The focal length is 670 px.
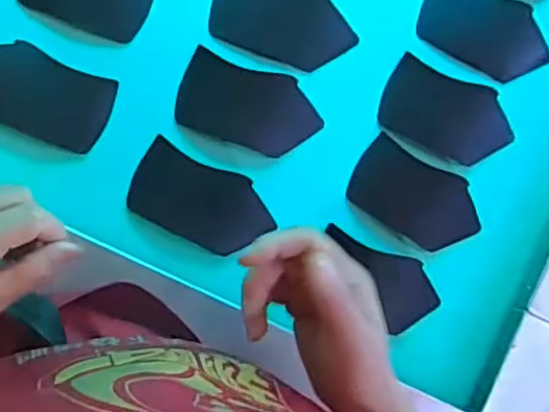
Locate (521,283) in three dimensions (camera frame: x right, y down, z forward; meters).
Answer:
(0.226, 0.071, 0.650)

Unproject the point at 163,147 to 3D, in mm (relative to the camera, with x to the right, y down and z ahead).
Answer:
(-97, -51, 578)

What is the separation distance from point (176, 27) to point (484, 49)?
284mm

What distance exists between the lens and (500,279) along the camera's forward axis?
65.4 cm

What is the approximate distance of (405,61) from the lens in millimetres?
629

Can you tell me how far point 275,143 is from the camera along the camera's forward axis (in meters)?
0.601

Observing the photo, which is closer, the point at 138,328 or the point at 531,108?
the point at 138,328

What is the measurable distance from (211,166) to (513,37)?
0.998 feet

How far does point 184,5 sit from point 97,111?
0.120m

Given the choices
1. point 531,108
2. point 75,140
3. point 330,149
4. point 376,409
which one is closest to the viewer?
point 376,409

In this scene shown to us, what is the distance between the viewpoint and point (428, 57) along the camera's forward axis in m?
0.630

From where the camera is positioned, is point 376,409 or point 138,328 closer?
point 376,409

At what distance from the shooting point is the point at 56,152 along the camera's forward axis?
0.556m

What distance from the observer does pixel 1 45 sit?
0.545 metres

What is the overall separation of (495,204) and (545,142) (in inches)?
3.10

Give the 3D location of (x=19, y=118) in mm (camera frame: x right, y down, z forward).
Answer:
(-214, -74, 547)

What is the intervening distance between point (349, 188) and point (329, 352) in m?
0.259

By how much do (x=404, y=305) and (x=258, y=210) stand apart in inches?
6.42

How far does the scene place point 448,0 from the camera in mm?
641

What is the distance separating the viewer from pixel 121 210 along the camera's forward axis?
0.572m

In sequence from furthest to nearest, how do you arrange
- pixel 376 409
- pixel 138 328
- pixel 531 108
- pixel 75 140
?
1. pixel 531 108
2. pixel 75 140
3. pixel 138 328
4. pixel 376 409

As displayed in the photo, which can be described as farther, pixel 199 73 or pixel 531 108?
pixel 531 108

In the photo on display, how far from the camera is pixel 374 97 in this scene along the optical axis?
63.1cm
